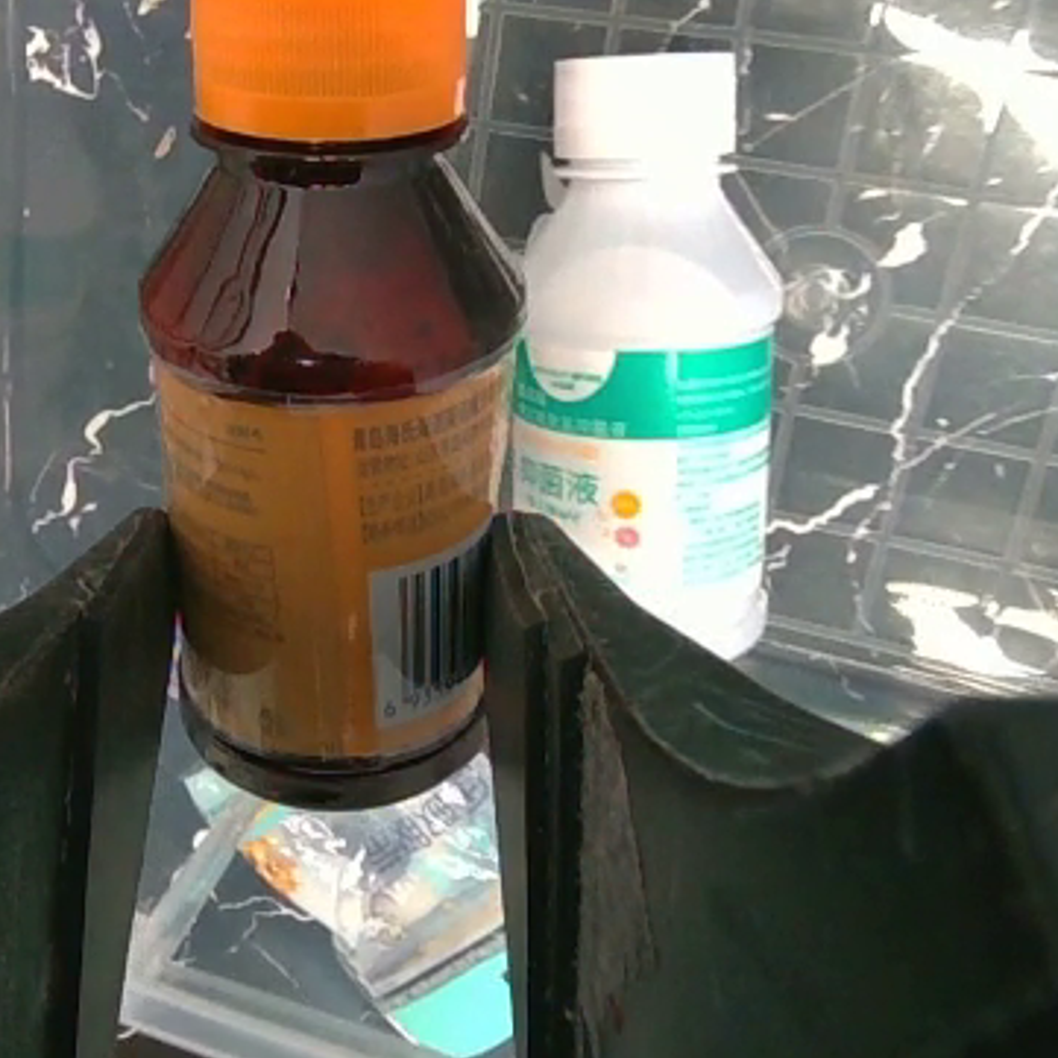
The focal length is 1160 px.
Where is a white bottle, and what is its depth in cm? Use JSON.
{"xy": [652, 288], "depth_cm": 17.7}
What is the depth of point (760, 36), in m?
0.202
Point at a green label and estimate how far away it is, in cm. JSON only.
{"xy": [640, 391], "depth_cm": 17.9}
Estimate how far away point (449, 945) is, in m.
0.266
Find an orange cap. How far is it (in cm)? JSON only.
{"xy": [326, 39], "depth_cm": 10.7}
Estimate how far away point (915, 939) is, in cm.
4.4
